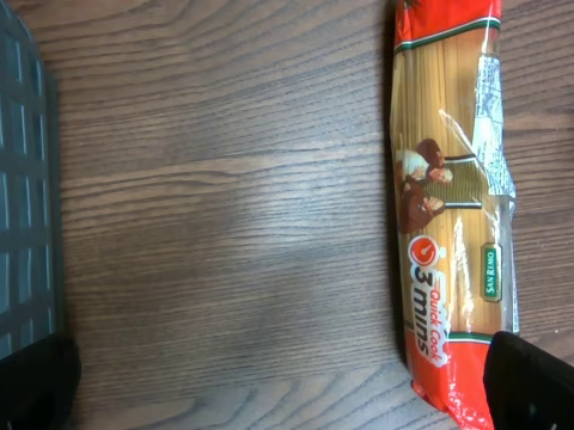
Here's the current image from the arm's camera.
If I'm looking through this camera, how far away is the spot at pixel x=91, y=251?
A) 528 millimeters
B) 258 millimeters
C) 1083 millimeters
B)
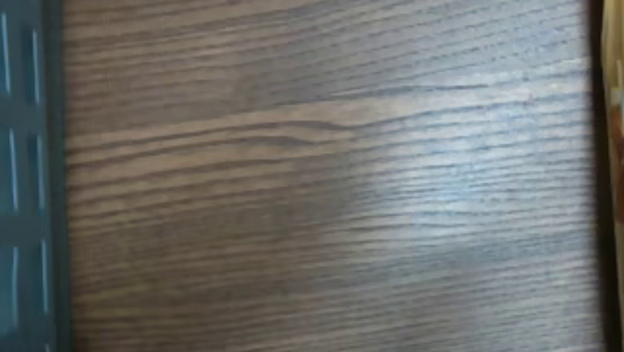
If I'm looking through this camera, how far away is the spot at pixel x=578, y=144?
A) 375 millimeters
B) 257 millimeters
B)
